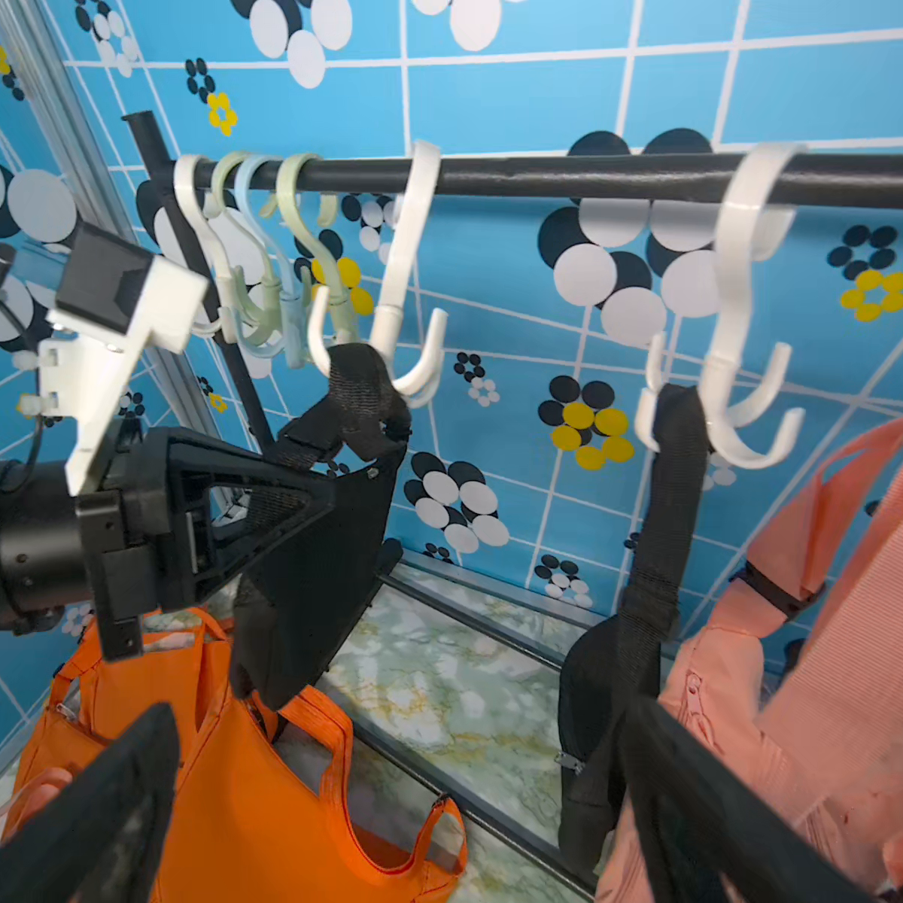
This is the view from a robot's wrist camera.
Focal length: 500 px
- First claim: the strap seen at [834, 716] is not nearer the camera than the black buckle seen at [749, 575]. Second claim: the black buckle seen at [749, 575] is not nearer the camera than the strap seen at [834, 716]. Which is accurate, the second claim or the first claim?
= the second claim
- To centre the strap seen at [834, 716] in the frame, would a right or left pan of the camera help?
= right
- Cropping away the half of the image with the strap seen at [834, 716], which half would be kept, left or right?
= left
